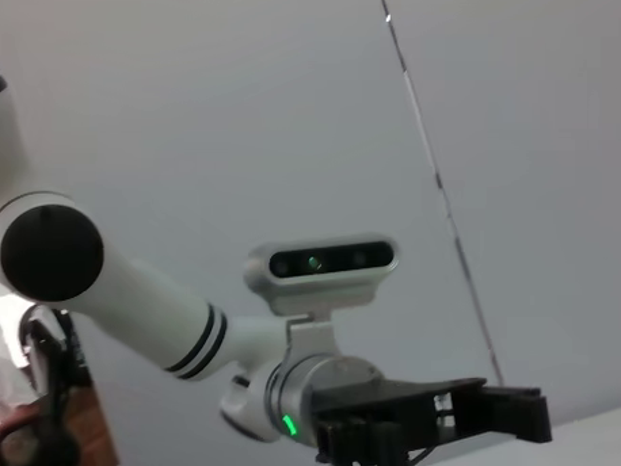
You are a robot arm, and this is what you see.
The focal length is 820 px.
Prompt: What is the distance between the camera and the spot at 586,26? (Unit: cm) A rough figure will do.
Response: Depth: 83 centimetres.

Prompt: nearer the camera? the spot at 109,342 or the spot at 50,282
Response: Closer: the spot at 50,282

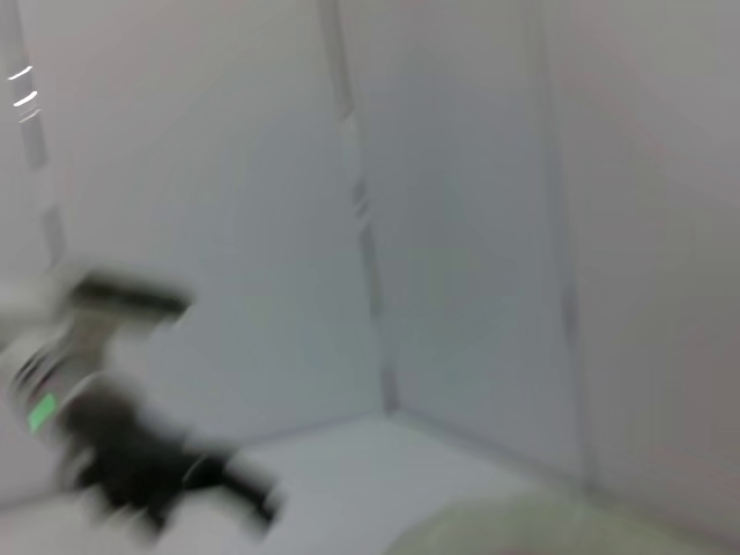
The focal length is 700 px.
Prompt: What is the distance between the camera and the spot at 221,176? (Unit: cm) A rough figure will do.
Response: Depth: 92 centimetres.

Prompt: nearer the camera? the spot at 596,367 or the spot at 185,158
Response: Closer: the spot at 596,367

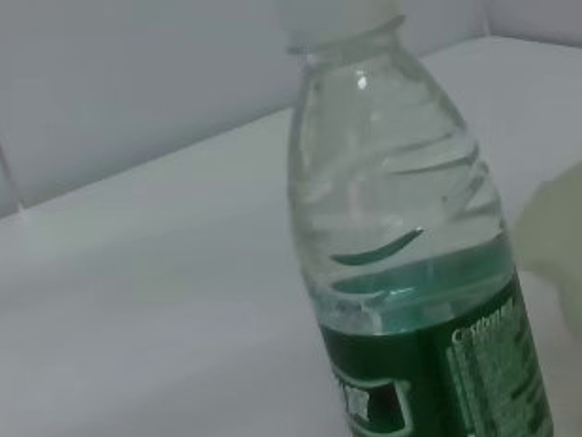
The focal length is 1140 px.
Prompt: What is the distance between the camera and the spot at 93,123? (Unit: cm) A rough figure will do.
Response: Depth: 86 centimetres.

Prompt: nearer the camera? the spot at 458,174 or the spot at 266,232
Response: Closer: the spot at 458,174

